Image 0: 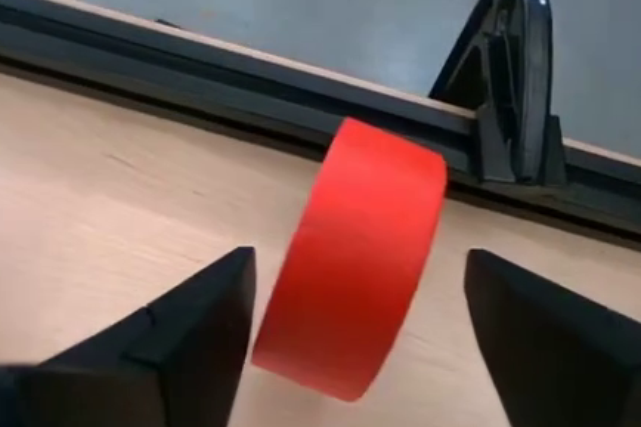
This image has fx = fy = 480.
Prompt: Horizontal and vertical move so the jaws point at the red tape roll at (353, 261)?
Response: left 0.4 cm, up 1.3 cm

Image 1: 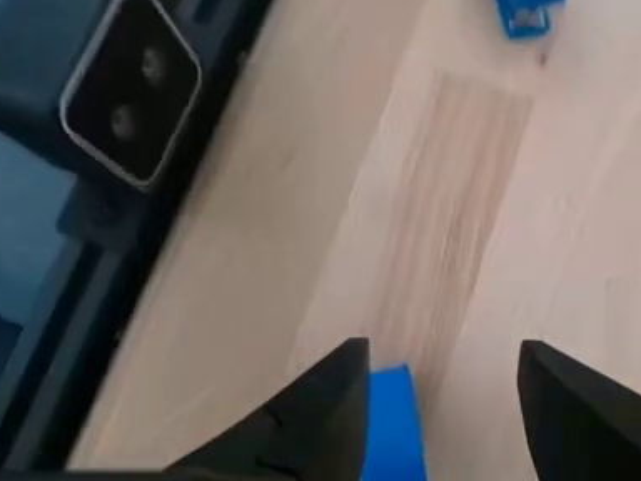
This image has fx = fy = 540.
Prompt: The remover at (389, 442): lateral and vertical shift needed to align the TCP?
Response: left 1.3 cm, down 3.3 cm

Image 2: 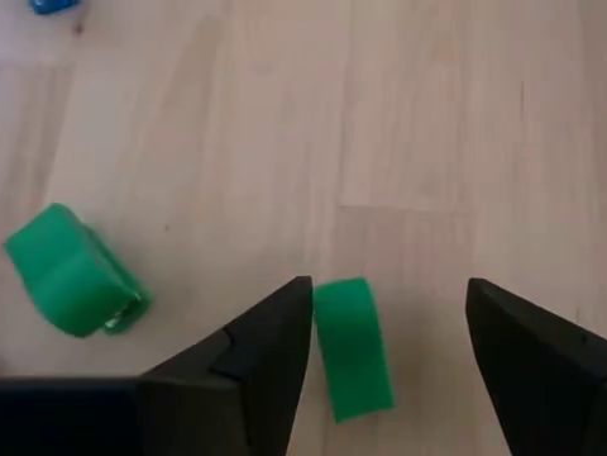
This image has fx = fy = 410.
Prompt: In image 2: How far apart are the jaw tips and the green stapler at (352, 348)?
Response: 1.8 cm

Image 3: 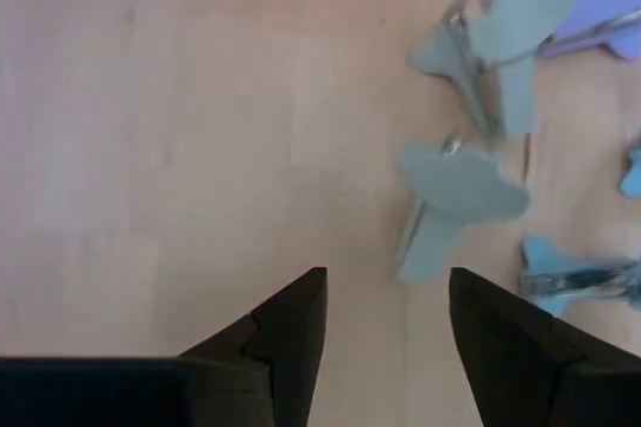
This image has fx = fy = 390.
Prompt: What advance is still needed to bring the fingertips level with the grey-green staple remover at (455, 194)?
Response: 1.3 cm

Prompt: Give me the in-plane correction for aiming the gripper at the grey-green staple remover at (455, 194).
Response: right 2.1 cm, up 2.3 cm

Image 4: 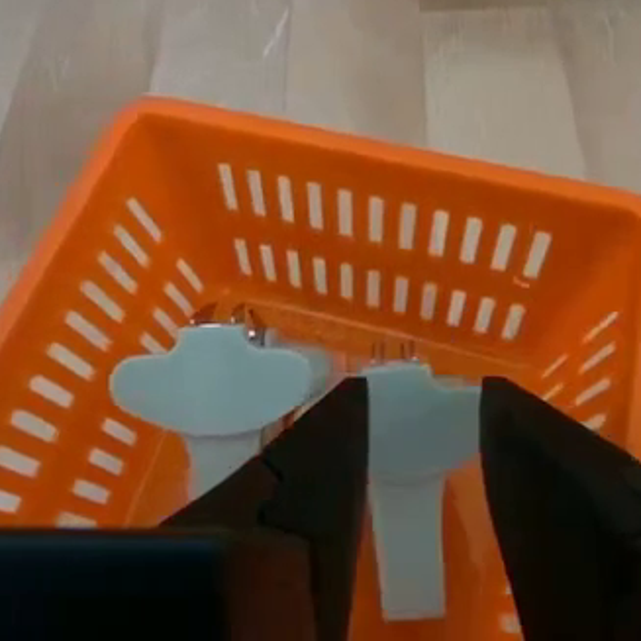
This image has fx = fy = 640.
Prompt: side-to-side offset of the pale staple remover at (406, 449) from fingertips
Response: left 0.2 cm

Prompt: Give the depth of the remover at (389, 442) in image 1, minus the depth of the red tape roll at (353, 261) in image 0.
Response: 5.1 cm

